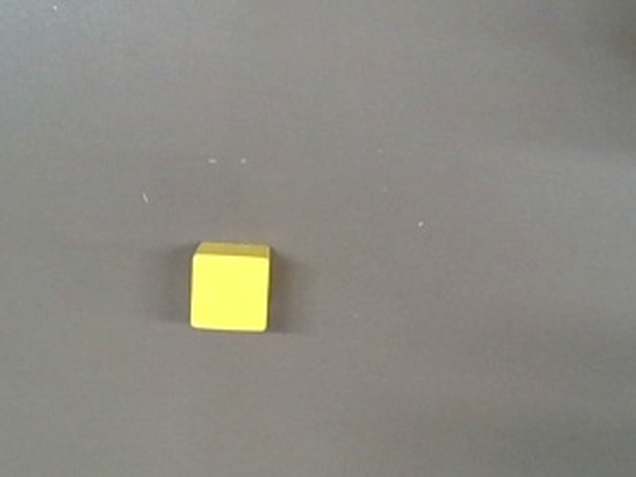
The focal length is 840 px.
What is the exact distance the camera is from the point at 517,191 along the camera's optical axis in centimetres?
58.6

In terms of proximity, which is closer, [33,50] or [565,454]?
[33,50]

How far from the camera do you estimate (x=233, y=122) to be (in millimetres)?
579

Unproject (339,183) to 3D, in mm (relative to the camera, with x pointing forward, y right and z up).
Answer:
(586, 15, 39)

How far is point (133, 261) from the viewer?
0.595 metres

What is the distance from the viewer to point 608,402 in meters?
0.612

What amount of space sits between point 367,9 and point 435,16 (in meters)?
0.046

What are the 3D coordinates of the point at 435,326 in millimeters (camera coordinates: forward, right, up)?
(603, 83, -62)

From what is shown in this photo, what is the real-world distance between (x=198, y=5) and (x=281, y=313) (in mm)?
222

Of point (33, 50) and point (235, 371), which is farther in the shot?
point (235, 371)

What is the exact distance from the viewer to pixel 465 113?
577 millimetres

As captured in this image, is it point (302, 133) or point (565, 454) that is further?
point (565, 454)

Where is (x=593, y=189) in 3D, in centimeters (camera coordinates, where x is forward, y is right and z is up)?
(58.6, 19.1, 3.4)

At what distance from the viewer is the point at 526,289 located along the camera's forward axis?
1.962ft

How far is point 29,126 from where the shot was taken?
579mm

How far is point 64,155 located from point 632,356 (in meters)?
0.427

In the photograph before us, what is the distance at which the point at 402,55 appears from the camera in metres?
0.571

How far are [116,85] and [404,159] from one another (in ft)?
0.676

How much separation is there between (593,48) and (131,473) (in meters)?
0.448

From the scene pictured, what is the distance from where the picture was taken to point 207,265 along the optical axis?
54.4 cm
